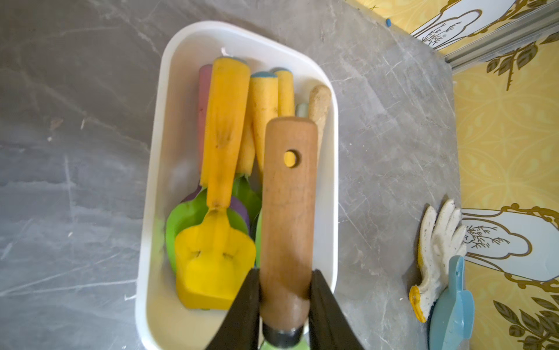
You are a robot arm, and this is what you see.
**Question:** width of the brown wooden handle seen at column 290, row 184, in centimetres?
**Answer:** 2.1 centimeters

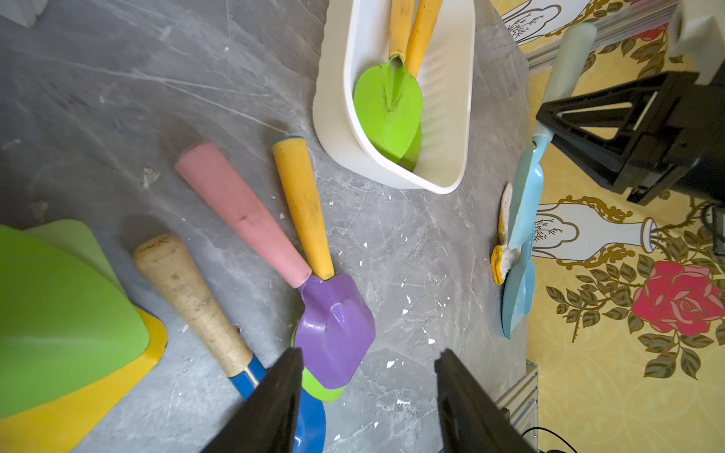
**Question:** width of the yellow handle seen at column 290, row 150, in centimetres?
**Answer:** 2.2 centimeters

